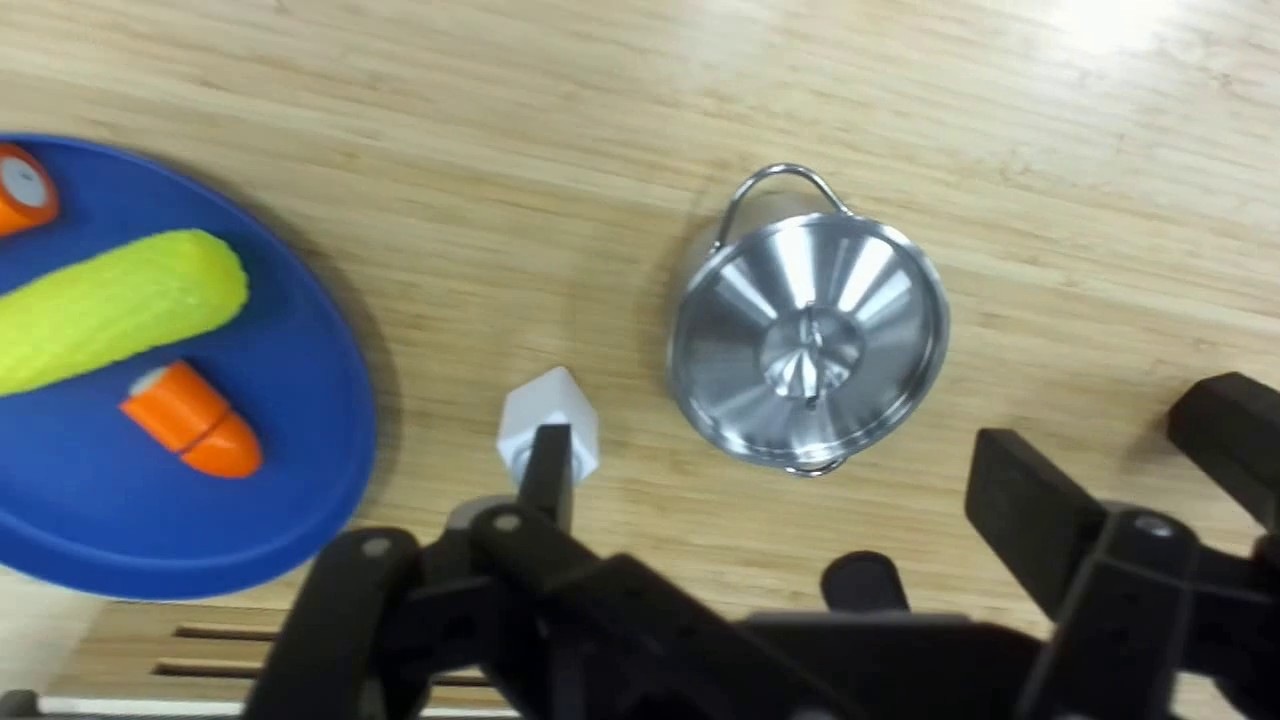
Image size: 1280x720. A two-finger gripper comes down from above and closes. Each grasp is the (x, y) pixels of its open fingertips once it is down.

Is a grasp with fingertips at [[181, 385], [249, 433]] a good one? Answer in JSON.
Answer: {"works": false, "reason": "too_narrow"}

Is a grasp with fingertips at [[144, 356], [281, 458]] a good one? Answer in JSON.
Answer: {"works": true}

